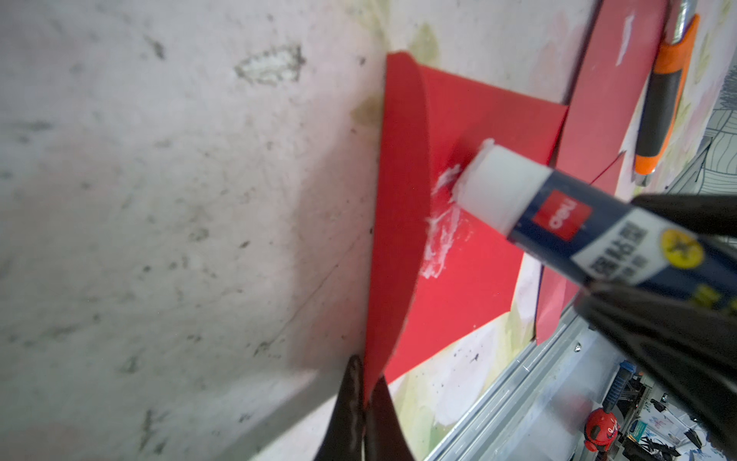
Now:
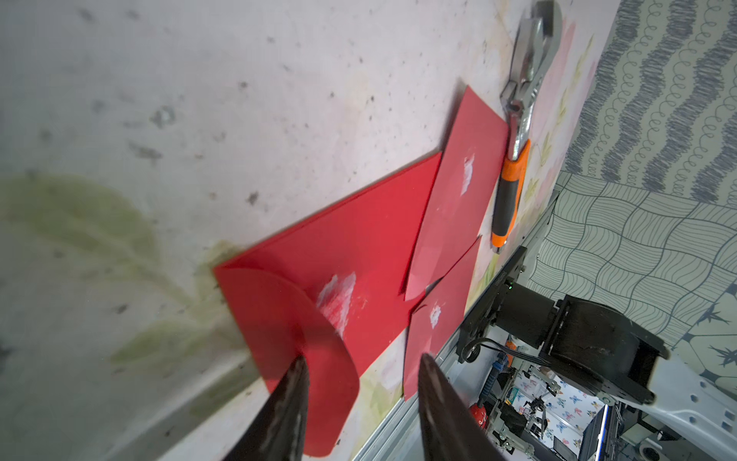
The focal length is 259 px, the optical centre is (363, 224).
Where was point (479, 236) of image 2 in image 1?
[622, 153]
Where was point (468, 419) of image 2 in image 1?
on the gripper
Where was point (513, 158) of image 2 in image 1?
[674, 40]
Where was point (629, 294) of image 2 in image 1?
out of view
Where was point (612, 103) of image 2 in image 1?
out of view
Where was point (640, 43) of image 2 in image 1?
out of view
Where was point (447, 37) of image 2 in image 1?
out of view
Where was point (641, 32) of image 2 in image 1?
out of view
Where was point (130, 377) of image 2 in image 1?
[359, 144]
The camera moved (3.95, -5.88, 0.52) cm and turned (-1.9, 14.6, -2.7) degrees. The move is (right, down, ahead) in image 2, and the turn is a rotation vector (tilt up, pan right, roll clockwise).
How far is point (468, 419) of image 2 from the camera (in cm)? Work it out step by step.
In image 1: it moves with the camera, so can't triangulate
Depth by eye ≈ 6.6 cm
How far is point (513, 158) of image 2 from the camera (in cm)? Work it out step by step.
In image 1: (674, 40)
Lens distortion: small, but non-square pixels can throw off triangulation
Depth by eye ≈ 20.0 cm
